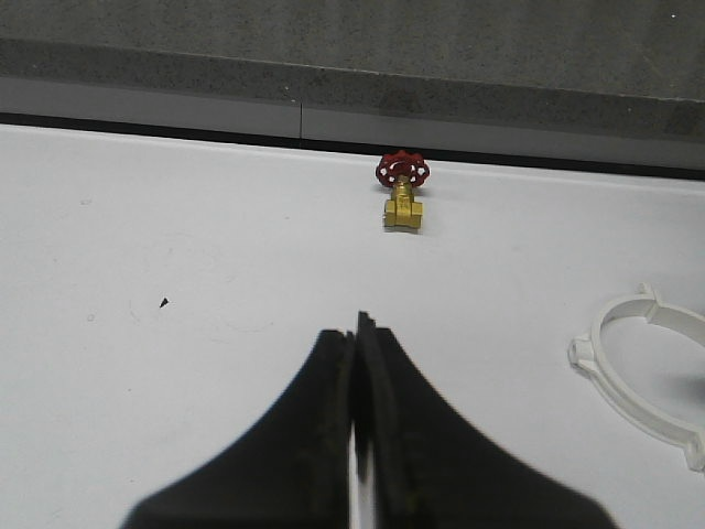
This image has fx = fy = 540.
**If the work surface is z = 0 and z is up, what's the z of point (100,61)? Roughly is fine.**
8 cm

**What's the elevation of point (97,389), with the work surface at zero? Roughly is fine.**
0 cm

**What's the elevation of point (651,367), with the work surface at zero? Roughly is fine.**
0 cm

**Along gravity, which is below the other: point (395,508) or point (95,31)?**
point (95,31)

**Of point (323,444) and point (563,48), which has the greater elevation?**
point (323,444)

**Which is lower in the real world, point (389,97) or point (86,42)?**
point (389,97)

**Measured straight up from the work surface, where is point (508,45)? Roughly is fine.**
10 cm

